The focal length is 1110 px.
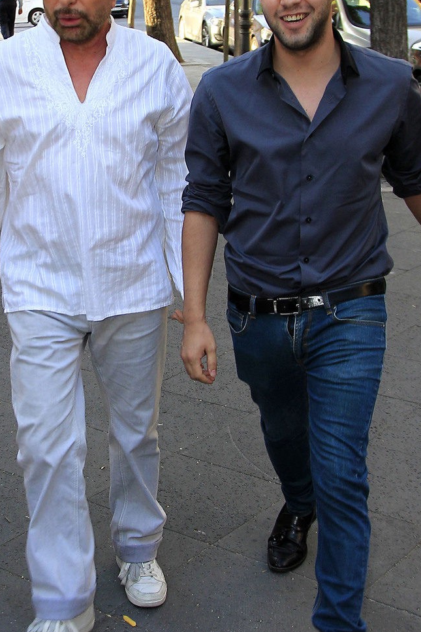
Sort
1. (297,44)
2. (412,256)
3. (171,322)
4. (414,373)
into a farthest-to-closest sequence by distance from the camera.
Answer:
(412,256) → (171,322) → (414,373) → (297,44)

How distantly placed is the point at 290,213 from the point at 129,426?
0.90 m

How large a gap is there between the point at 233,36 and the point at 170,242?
24.5 meters

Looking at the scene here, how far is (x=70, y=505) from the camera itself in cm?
326

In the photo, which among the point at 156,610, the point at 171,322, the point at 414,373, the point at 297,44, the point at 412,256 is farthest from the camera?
the point at 412,256

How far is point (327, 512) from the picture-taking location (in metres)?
2.98

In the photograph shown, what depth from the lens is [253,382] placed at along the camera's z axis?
3341 mm

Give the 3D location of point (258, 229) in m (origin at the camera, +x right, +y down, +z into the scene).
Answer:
(0.13, -0.24, 3.10)

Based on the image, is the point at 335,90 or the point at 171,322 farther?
the point at 171,322

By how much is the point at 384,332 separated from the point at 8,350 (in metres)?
3.33

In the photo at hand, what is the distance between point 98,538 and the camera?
4048 millimetres

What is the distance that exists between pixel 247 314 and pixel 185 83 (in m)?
0.78

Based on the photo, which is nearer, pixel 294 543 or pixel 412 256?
pixel 294 543

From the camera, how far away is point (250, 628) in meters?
3.47

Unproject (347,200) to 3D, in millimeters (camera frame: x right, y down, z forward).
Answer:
(373, -316, 3035)

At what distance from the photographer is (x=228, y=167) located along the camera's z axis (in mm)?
3256

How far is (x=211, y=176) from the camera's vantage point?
3.23 meters

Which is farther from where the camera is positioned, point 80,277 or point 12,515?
point 12,515

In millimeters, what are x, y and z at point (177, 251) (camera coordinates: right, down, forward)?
(-103, -202, 3485)

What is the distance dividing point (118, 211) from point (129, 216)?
46 mm

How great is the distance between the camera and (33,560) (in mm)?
3264

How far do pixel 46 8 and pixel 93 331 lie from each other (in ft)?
3.19

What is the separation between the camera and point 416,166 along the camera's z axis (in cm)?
322
